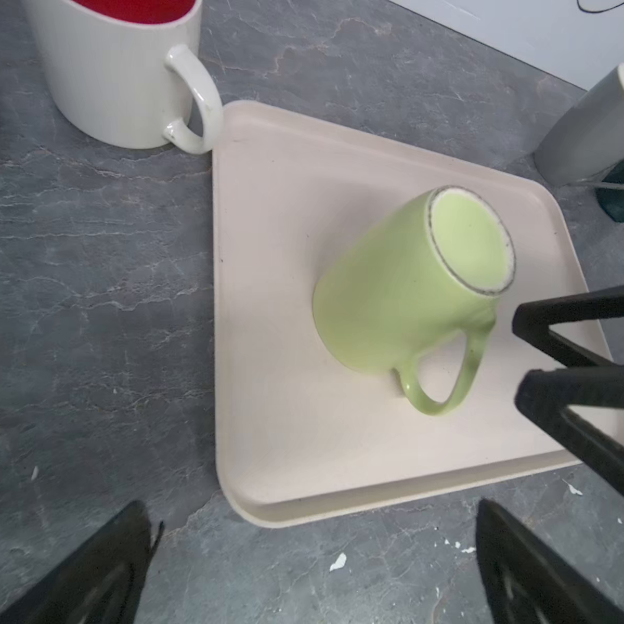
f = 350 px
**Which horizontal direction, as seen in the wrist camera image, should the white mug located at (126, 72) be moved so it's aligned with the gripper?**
Right.

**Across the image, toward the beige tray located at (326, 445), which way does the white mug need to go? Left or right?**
Right.

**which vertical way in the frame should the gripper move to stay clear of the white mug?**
Down.

